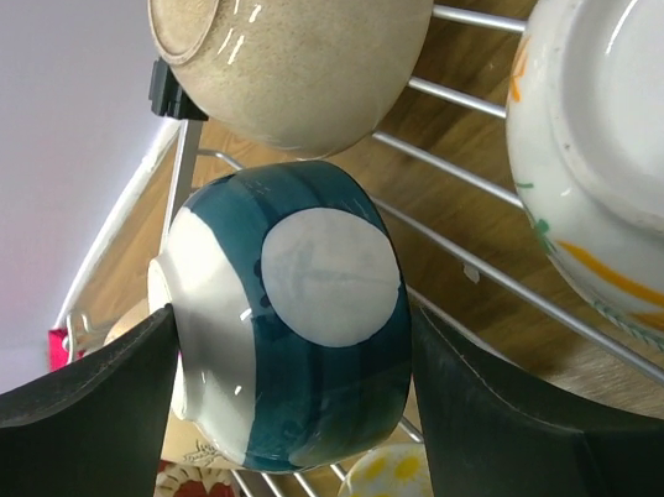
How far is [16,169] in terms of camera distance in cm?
43.9

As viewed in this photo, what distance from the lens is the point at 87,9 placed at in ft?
1.054

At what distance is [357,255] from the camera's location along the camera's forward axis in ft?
0.470

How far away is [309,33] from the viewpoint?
0.495 ft

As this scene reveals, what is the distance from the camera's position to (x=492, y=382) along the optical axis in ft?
0.286

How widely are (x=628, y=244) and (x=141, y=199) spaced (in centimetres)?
47.3

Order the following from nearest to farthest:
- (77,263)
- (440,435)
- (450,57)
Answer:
(440,435) < (450,57) < (77,263)

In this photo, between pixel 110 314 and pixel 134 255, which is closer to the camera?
pixel 134 255

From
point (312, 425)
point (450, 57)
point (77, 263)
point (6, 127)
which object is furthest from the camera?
point (77, 263)

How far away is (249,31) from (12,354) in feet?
3.177

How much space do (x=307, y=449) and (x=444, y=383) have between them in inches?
2.20

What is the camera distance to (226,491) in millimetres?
278

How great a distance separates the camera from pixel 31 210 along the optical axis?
50.6 cm

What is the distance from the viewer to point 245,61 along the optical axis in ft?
0.514

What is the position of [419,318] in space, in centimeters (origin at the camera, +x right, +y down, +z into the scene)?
(2.4, 1.9, 13.4)

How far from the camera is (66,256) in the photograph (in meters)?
0.626

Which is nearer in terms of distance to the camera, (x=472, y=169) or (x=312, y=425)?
(x=312, y=425)

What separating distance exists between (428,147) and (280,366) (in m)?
0.135

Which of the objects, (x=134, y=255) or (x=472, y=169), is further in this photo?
(x=134, y=255)

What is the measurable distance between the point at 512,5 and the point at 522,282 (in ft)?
0.357

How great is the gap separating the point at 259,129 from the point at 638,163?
0.134 meters

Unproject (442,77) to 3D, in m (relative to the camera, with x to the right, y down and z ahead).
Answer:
(0.049, -0.076, 0.218)

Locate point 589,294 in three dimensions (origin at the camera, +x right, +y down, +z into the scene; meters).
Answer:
(0.059, 0.011, 0.113)
